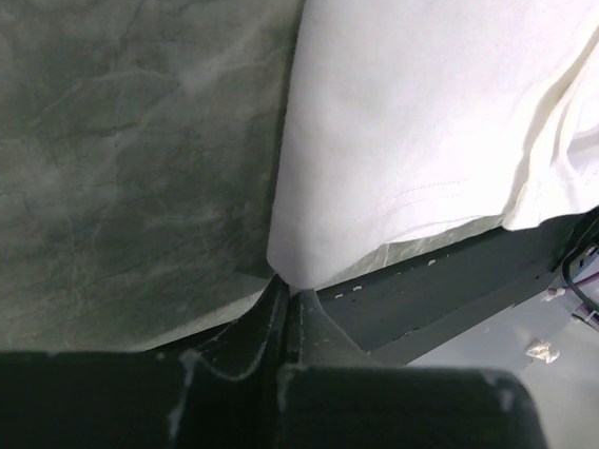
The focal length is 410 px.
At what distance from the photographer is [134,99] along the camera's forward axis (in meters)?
0.09

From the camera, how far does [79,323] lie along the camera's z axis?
11.6 cm

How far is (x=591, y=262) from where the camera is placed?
1.349 feet

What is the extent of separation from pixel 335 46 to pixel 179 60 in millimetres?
37

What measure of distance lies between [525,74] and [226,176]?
11.5 cm

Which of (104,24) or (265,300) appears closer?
(104,24)

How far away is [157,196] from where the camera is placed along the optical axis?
0.340ft

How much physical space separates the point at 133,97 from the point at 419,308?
0.675ft

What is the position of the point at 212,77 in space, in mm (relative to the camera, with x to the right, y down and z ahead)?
(-19, -32, 92)

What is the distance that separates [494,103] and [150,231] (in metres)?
0.12

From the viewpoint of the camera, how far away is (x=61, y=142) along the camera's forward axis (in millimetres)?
84

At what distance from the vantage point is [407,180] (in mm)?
147

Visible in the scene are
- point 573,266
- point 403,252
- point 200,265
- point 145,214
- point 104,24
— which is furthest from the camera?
point 573,266

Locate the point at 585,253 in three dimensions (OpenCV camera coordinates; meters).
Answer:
(0.271, 0.027, 0.379)

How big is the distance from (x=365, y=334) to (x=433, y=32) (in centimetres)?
15.8

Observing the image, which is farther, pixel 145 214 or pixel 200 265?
pixel 200 265

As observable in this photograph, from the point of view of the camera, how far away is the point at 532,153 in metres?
0.18

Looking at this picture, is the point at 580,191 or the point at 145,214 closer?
the point at 145,214

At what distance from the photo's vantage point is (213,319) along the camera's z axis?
0.15 meters

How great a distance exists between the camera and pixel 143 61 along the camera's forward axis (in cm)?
8.3

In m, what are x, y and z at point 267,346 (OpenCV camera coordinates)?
(-0.006, 0.025, 0.083)

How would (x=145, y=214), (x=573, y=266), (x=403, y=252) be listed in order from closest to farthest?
1. (x=145, y=214)
2. (x=403, y=252)
3. (x=573, y=266)

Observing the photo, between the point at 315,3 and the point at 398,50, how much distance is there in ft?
0.09
